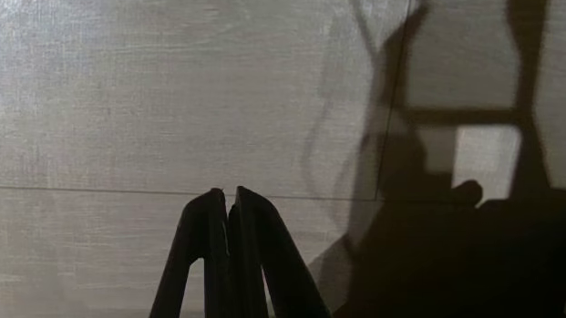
From where the picture was taken, the point at 33,119 is about 45 centimeters away.
The point at 36,80 lies at roughly 44 centimeters from the camera.
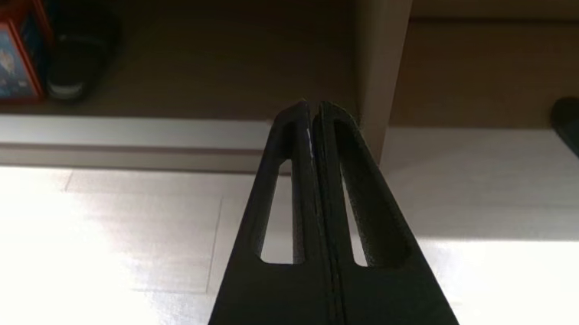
From where the picture was taken, the point at 564,1 is about 124 centimeters away.
The point at 55,177 lies at roughly 99 centimeters from the camera.
